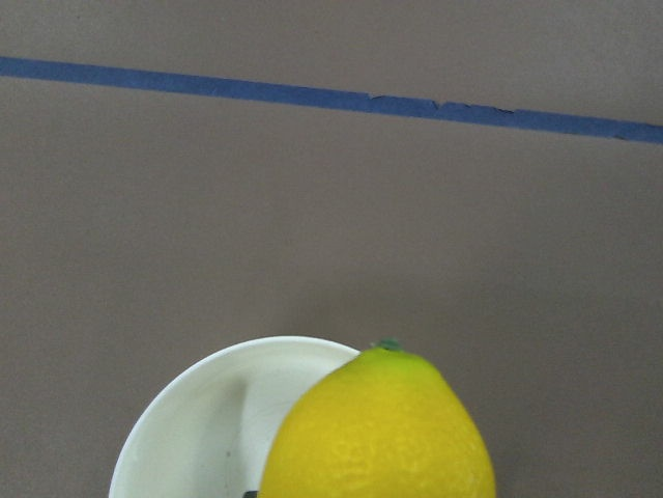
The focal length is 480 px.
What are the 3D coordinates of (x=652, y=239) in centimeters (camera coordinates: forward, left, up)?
(22.6, -15.1, 0.6)

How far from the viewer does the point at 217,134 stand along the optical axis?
232 millimetres

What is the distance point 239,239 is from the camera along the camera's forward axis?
0.226 m

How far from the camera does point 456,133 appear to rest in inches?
9.16

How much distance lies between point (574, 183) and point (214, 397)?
0.190 meters

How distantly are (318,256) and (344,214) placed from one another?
0.024 meters

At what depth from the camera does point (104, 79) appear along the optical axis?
9.28 inches

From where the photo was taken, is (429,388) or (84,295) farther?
(84,295)

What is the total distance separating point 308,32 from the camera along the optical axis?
0.785ft

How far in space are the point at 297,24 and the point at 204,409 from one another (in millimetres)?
186

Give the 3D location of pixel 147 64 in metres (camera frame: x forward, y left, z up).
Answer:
(0.237, 0.091, 0.092)

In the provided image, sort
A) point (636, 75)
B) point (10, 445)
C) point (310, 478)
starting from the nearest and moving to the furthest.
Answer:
1. point (310, 478)
2. point (10, 445)
3. point (636, 75)

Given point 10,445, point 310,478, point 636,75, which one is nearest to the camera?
point 310,478

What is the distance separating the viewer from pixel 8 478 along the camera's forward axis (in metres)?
0.211

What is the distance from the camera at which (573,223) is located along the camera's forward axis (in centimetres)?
22.7

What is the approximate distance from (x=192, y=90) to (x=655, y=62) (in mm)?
229

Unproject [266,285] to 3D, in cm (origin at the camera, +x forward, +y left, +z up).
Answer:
(22.3, 3.0, -1.6)

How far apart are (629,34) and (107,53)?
0.260m

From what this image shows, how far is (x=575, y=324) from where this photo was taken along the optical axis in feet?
0.722

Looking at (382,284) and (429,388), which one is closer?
(429,388)

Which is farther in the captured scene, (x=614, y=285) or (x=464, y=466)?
(x=614, y=285)

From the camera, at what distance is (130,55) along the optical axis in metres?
0.237

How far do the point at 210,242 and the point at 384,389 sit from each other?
122 mm
